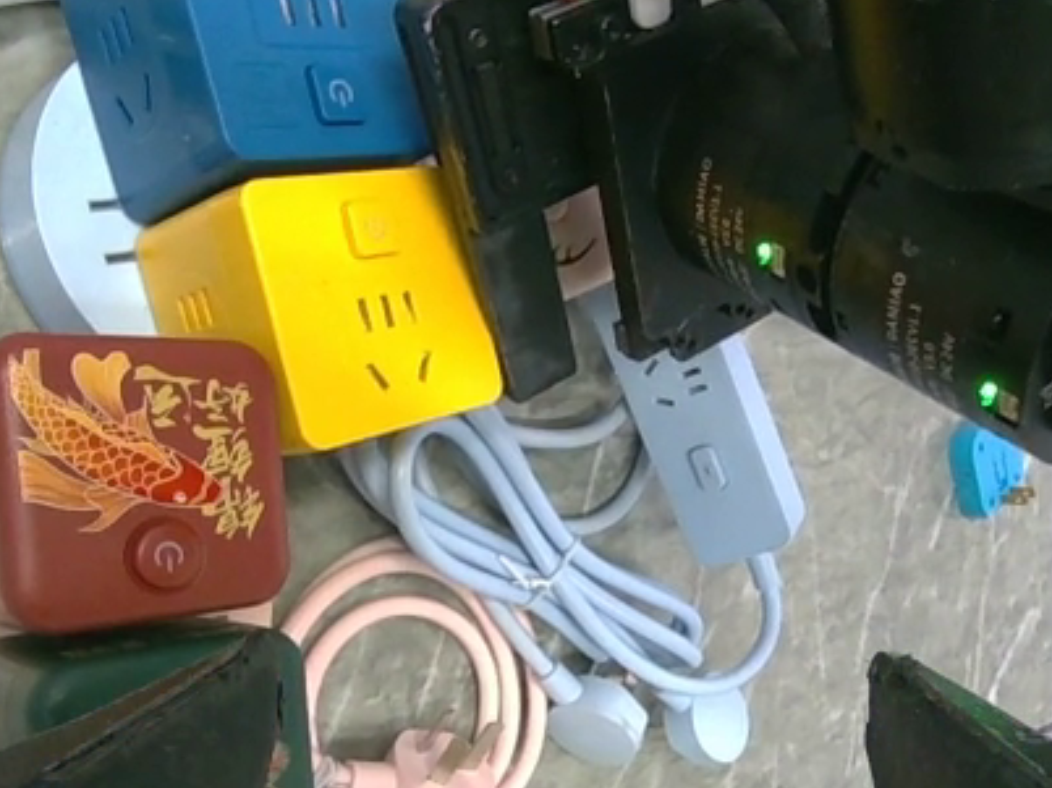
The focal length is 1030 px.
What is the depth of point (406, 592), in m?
0.346
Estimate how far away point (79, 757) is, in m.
0.098
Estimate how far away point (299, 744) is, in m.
0.225
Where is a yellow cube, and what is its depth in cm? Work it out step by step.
Pixel: (341, 294)
Edges: (276, 177), (357, 440)
Apparent size = sqrt((357 - 276)^2 + (440 - 177)^2) = 275 px
True size: about 5.9 cm
Distance = focal length * true size / apparent size = 1030 * 5.9 / 275 = 22.1 cm
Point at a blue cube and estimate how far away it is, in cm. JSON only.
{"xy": [263, 45], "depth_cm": 21.5}
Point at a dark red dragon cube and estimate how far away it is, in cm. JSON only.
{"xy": [105, 477], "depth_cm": 19.5}
